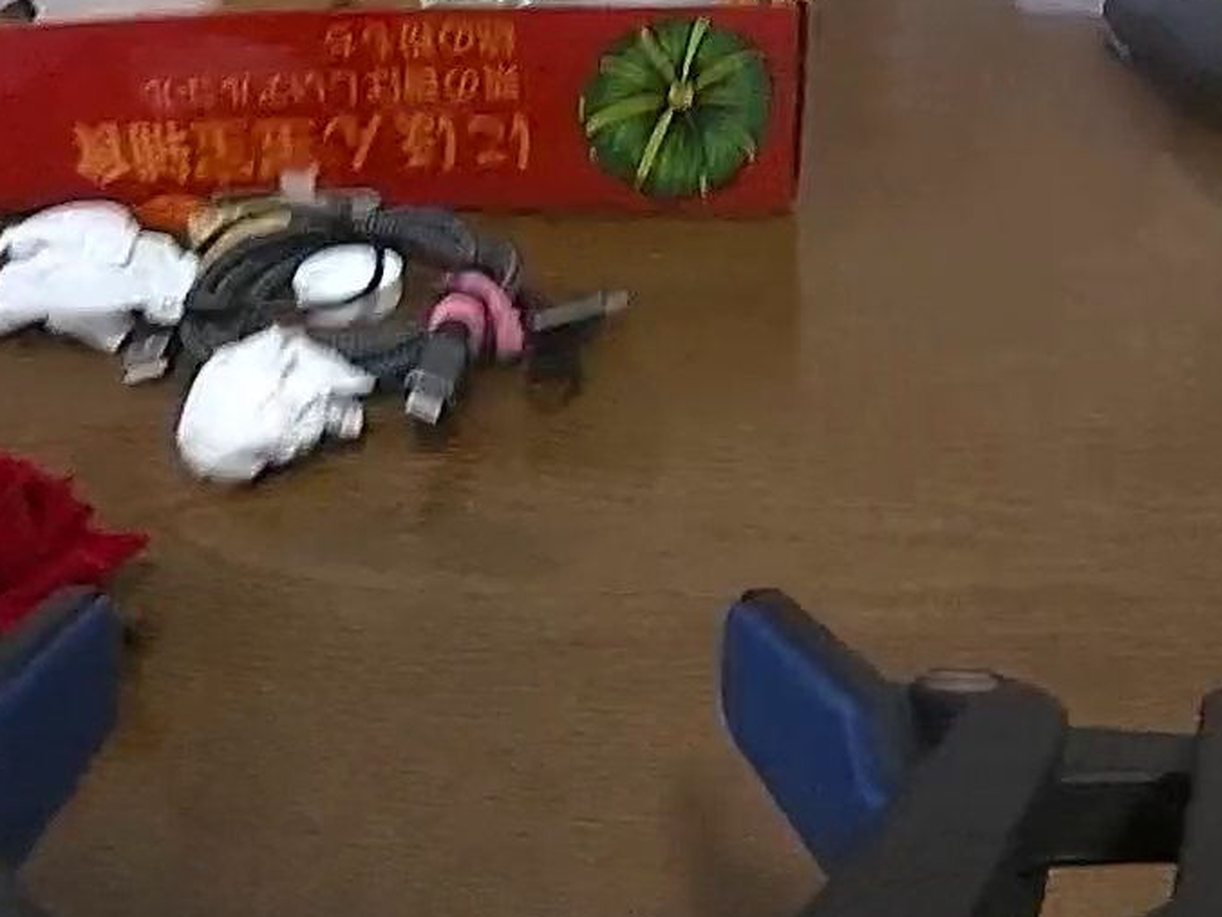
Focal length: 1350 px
Operator: To hide the part of the red cardboard box at 319,71, which half of the photo should you cover, the right or left?
Robot: Left
Operator: Which direction, right or left, would a camera pan that heads toward the red cardboard box at 319,71?
Robot: Left
